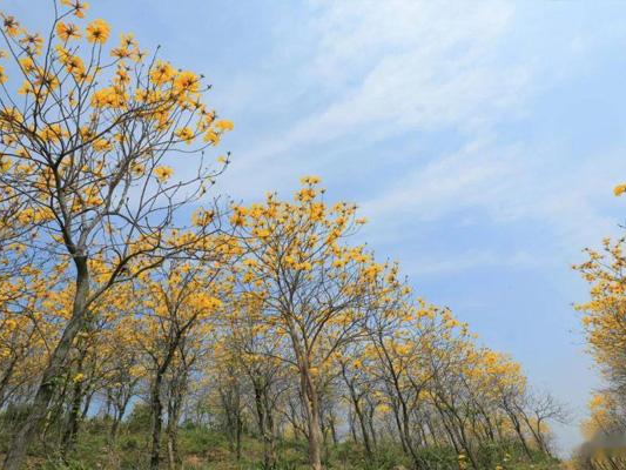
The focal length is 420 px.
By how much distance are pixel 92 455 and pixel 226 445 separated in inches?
345

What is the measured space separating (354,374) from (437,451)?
6.26 m

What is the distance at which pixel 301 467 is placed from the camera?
55.7 feet

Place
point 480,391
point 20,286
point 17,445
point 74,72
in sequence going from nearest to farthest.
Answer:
point 17,445
point 74,72
point 20,286
point 480,391

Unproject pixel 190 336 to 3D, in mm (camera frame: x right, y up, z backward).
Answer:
(-3778, -3144, -12866)

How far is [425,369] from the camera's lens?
16691 mm

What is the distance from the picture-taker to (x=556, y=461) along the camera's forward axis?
21846 millimetres

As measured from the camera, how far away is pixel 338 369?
61.0ft

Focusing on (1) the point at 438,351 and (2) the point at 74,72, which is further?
(1) the point at 438,351

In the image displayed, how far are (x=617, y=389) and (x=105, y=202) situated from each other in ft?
91.2

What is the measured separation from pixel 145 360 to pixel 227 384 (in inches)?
275

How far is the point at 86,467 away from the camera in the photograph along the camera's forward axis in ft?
33.1

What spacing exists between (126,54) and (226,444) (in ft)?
73.5

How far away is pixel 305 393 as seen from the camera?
7553 mm

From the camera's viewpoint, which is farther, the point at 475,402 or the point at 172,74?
the point at 475,402

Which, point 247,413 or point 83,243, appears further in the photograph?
point 247,413

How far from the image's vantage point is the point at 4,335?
320 inches

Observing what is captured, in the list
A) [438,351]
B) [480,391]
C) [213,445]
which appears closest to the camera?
[438,351]

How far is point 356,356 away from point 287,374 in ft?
8.69

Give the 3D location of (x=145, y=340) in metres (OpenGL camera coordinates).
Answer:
(-4.54, -2.84, -11.22)

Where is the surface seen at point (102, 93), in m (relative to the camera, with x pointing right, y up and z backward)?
(-1.87, 1.26, -3.69)

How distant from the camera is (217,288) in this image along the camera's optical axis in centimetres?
859

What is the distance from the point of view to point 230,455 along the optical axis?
19.2 m
